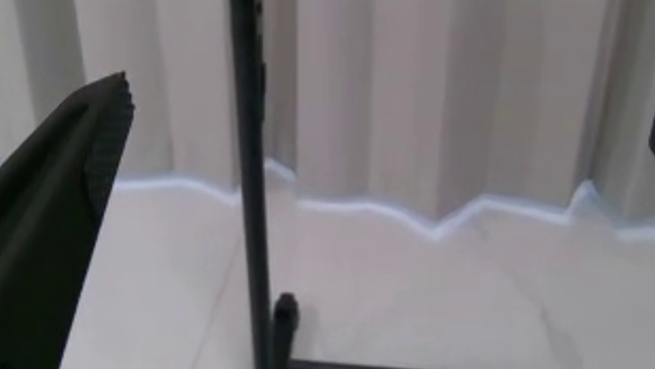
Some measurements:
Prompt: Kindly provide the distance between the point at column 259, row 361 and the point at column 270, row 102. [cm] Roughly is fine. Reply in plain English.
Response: The direct distance between the point at column 259, row 361 and the point at column 270, row 102 works out to 58 cm.

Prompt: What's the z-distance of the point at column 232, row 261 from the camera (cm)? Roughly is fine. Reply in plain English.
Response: Along the camera's viewing axis, the point at column 232, row 261 is 119 cm out.

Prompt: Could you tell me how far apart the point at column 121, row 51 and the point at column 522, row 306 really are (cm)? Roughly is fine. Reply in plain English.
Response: The vector from the point at column 121, row 51 to the point at column 522, row 306 has a length of 82 cm.

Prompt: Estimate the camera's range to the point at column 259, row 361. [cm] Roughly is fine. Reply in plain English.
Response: The camera sees the point at column 259, row 361 at a depth of 86 cm.

